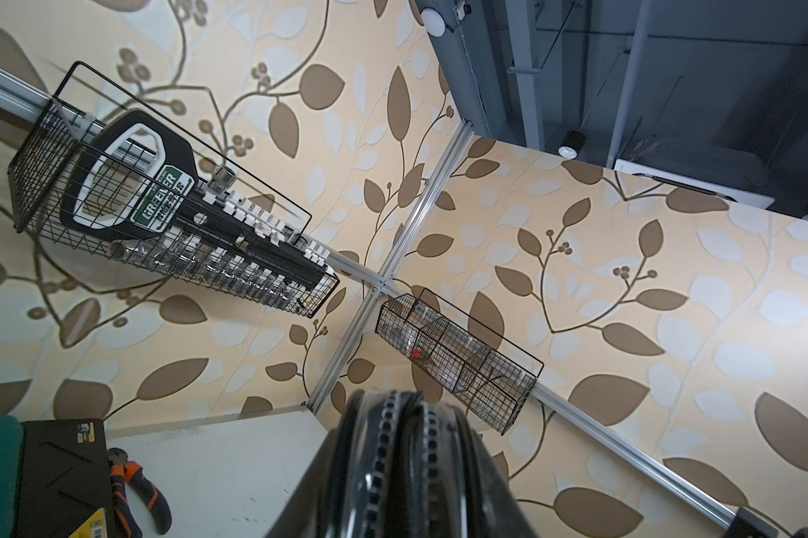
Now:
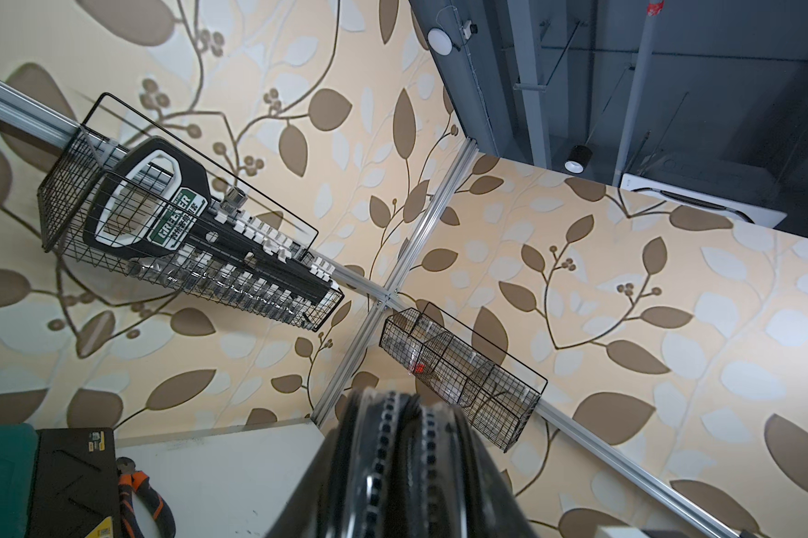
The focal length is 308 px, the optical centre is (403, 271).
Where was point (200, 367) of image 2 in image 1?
[192, 355]
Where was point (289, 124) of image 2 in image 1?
[279, 102]
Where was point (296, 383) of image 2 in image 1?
[291, 370]
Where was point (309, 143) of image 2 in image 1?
[300, 122]
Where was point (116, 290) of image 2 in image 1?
[100, 276]
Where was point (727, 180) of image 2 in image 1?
[718, 166]
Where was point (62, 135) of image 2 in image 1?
[32, 108]
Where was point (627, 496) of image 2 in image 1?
[621, 475]
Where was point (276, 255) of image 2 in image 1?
[269, 238]
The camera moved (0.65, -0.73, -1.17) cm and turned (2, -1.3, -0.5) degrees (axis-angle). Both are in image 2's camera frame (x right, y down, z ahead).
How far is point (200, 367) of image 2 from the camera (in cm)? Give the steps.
In image 1: (192, 355)
Lens distortion: small
Corrected for the turn = (192, 355) rotated by (-2, 1.3, 0.5) degrees = (199, 363)
Shift in y = 363 − 367 = -4 px, too small to triangulate
Depth ≈ 60.7 cm
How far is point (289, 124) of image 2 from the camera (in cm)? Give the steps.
In image 1: (279, 102)
Lens distortion: small, but non-square pixels can throw off triangulation
Depth ≈ 55.3 cm
